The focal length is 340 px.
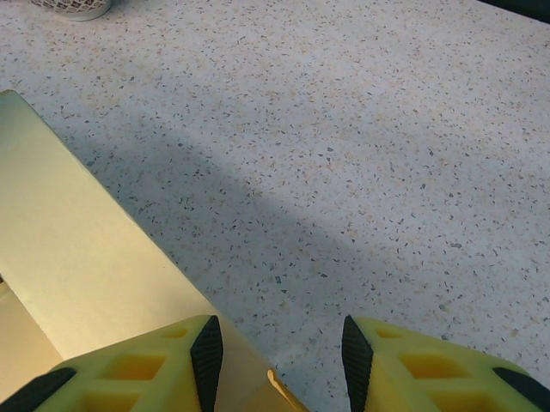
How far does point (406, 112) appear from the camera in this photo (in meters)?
0.272

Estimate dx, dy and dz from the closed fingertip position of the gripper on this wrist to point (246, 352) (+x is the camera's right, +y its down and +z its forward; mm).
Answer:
(-10, 7, 5)

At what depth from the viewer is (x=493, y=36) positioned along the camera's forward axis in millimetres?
321

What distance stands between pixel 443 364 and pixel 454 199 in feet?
0.645

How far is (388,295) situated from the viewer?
8.05 inches

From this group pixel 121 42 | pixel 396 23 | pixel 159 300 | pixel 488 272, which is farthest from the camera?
pixel 396 23

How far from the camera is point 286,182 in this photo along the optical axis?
0.775ft

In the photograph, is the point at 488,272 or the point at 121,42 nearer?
the point at 488,272

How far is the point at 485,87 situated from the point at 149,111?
28.3 centimetres

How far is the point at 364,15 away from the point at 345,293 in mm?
273

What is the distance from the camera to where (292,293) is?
202mm

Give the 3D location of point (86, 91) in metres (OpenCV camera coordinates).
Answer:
(-0.150, -0.093, 0.263)

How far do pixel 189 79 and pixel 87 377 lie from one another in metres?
0.257

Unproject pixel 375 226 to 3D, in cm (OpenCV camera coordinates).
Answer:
(6.7, 1.1, 22.5)

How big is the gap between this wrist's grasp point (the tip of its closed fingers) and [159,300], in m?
0.038

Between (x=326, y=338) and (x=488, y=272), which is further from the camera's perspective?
(x=488, y=272)

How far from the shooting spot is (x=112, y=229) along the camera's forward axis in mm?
110

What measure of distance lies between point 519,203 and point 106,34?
36.1 cm

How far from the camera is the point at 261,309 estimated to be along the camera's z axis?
7.75 inches

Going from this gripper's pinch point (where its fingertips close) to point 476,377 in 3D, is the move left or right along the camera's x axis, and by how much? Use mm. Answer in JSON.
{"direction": "right", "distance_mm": 34}

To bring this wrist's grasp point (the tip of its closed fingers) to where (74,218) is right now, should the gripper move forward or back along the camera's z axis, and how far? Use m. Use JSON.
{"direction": "forward", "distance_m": 0.019}

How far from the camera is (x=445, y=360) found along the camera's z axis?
0.067m

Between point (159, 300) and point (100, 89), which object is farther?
point (100, 89)

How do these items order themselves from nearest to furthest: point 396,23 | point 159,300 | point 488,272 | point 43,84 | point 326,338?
point 159,300 < point 326,338 < point 488,272 < point 43,84 < point 396,23

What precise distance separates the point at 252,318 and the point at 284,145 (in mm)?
126

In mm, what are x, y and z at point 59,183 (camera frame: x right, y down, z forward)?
(-76, -9, 117)

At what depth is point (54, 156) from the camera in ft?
0.401
